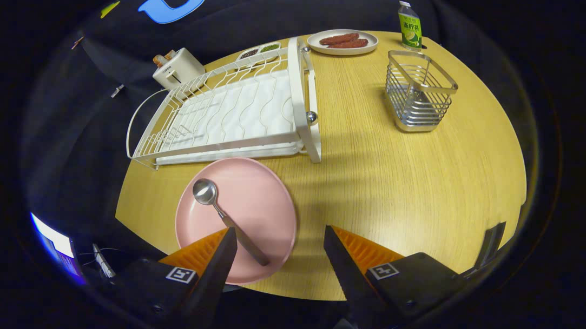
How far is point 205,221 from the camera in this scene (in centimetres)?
23.8

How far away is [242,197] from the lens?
9.31 inches

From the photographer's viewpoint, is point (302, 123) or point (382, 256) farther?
point (302, 123)

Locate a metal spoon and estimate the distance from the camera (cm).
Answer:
(225, 217), 22.5 cm

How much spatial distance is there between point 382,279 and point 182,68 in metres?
0.599

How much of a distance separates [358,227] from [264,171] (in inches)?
5.60

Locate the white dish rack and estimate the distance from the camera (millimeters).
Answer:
(233, 112), 320 millimeters

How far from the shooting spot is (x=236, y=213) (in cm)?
23.0

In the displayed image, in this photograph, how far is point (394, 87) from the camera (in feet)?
0.663

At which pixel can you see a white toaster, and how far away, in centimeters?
[177, 67], 34.9 centimeters

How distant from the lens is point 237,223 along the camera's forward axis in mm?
223

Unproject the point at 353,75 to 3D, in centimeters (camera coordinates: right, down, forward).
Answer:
(12.1, -19.5, 28.9)

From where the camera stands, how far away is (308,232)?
19.8 centimetres

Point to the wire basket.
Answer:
(419, 92)

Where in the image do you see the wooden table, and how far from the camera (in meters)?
[390, 187], 0.190 meters

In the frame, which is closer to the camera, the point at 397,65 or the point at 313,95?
the point at 397,65

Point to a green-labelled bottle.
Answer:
[410,26]

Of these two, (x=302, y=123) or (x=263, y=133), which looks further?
(x=263, y=133)

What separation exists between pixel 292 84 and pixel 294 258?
8.65 inches

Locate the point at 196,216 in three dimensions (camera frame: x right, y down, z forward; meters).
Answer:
(-0.153, 0.098, 0.243)

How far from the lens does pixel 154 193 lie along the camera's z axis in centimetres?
31.3

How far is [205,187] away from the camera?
24.8 centimetres

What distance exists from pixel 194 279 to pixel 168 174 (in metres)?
0.346
